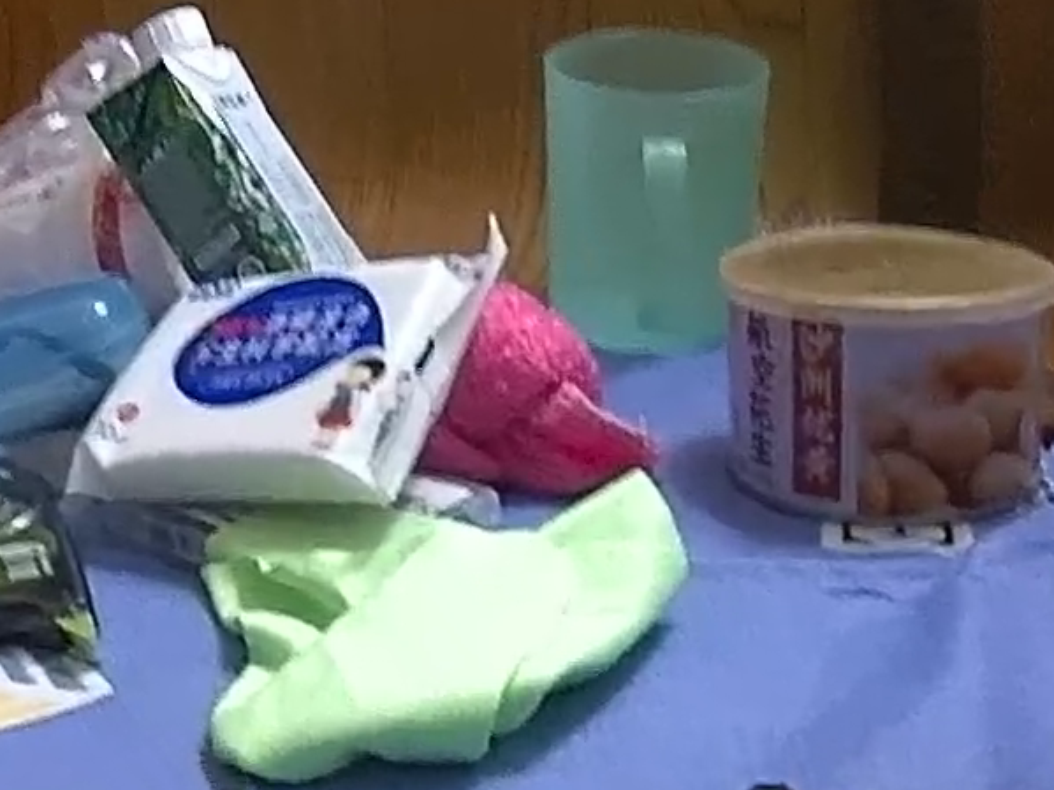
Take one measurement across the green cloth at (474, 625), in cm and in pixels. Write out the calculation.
True span ≈ 8.3 cm
Opposite edges: (245, 649), (663, 607)
Span in the image = sqrt((663 - 245)^2 + (649 - 607)^2) = 420 px
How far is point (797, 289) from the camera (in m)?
0.295
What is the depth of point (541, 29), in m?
0.522
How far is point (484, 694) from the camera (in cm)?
21.6
